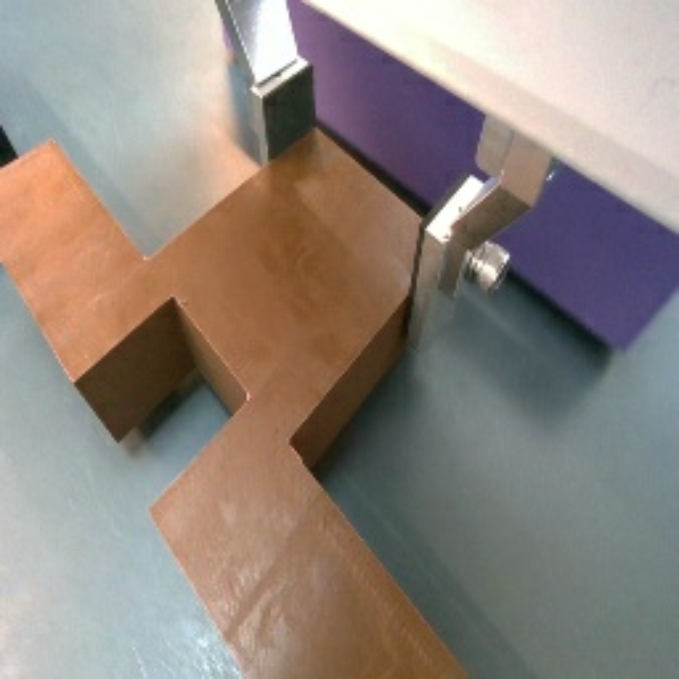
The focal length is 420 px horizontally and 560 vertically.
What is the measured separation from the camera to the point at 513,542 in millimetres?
130

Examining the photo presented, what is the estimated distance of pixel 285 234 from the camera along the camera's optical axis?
0.135 metres

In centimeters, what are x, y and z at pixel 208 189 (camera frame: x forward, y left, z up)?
(19.2, 5.8, 5.2)

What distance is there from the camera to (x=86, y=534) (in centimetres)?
12.7

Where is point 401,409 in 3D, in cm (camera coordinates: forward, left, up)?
(14.8, -2.5, -1.9)

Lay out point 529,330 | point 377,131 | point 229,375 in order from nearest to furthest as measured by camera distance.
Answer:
point 229,375
point 529,330
point 377,131

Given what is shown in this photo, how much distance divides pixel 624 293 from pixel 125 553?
0.575 feet

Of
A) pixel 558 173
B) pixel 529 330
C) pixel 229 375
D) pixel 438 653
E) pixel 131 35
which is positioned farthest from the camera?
pixel 131 35

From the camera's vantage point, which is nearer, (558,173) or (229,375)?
(229,375)

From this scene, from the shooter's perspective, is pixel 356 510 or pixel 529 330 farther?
pixel 529 330

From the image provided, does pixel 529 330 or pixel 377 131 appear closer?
pixel 529 330

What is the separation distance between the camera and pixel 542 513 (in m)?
0.134

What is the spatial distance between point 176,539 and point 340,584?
3.9cm

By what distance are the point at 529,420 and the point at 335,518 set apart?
0.284ft

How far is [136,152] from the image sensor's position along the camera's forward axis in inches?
7.94

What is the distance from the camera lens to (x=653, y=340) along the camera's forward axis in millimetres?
164

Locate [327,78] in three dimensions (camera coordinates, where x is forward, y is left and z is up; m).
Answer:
(0.191, 0.002, 0.091)

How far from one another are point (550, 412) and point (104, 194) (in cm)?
20.1

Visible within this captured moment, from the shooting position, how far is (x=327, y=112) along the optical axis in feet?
0.664

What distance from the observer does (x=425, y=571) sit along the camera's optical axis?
12.6cm

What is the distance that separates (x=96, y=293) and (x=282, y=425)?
0.066 meters

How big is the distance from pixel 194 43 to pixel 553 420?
242mm

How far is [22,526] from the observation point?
12.7 centimetres
